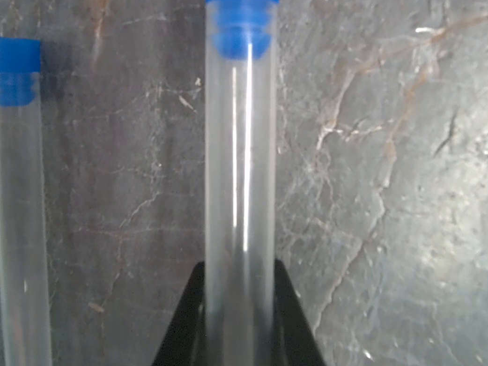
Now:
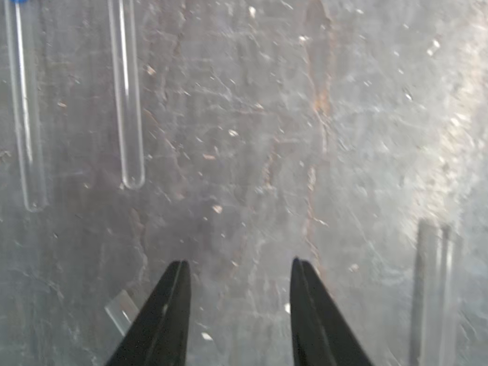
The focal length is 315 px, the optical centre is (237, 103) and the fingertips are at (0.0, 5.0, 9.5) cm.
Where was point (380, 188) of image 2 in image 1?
out of view
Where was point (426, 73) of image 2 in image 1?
out of view
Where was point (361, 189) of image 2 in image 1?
out of view
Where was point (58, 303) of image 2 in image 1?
out of view
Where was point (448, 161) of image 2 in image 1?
out of view
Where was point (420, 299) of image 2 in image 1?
out of view
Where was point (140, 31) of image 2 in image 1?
[280, 212]
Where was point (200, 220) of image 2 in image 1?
out of view
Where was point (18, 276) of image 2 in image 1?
out of view
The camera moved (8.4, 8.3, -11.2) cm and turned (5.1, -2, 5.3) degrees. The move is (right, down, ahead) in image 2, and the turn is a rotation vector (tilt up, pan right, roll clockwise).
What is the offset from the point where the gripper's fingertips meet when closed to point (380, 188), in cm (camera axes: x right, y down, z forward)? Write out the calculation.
Match in image 1: out of view, so can't triangulate
Depth by eye ≈ 17.9 cm
Right of the camera ≈ 8.1 cm
Down from the camera ≈ 4.6 cm
From the fingertips = (right, down, depth) - fingertips = (8.1, 4.6, 17.9) - (0.0, 5.0, 9.5) = (8.1, -0.4, 8.4) cm
If I closed now, would that point be between the fingertips? no
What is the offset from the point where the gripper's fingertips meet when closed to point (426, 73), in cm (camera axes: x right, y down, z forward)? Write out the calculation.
Match in image 1: out of view, so can't triangulate
Depth by eye ≈ 17.2 cm
Right of the camera = (x - centre x) × depth / focal length = (426 - 237) × 17.2 / 315 = 10.3 cm
Down from the camera = (y - centre y) × depth / focal length = (73 - 103) × 17.2 / 315 = -1.6 cm
From the fingertips = (right, down, depth) - fingertips = (10.3, -1.6, 17.2) - (0.0, 5.0, 9.5) = (10.3, -6.6, 7.7) cm
If I closed now, would that point be between the fingertips? no
